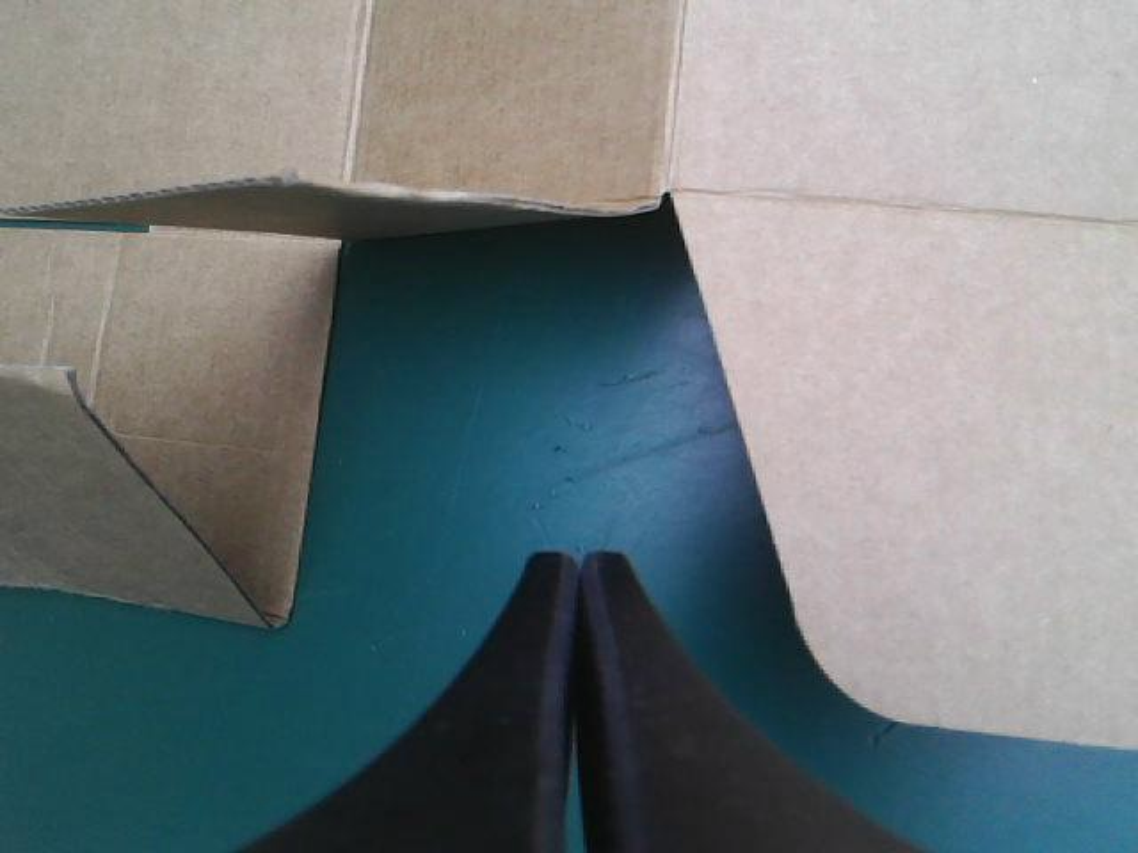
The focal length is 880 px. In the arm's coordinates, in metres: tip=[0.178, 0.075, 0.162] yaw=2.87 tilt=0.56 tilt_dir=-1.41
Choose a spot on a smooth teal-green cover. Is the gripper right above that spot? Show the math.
Smooth teal-green cover: pixel (527, 400)
Spot straight below the gripper: (674, 568)
Error right in the image ≈ -0.040 m
Error up in the image ≈ 0.043 m
Image right, in the arm's axes = (cos(yaw), sin(yaw)) = (cos(2.87), sin(2.87)) = (-0.963, 0.268)
Image up, in the arm's axes = (-sin(yaw), cos(yaw)) = (-0.268, -0.963)
Move = error right × image right + error up × image up = -0.040 × (-0.963, 0.268) + 0.043 × (-0.268, -0.963) = (0.027, -0.052) m
Target = tip + move = (0.178, 0.075) + (0.027, -0.052) = (0.205, 0.023) m
Distance to move = √(0.027² + (-0.052)²) = 0.059 m
Lined up (within 0.02 m)? 0.059 ≥ 0.02, so no
